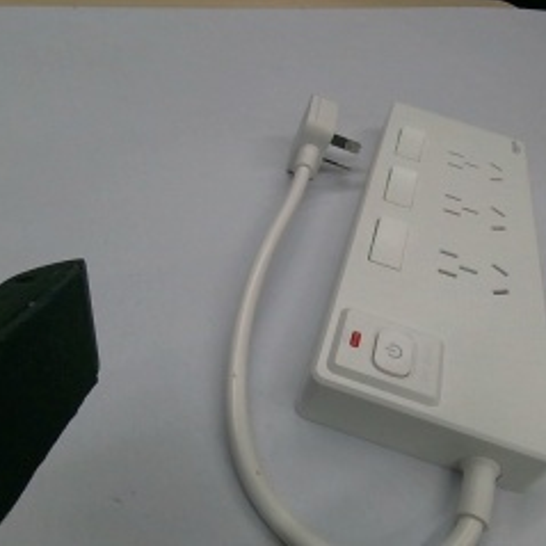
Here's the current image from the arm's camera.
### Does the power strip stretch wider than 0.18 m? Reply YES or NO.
NO

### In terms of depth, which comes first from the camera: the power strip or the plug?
That would be the power strip.

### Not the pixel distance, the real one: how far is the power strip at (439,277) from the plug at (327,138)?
0.10 m or so.

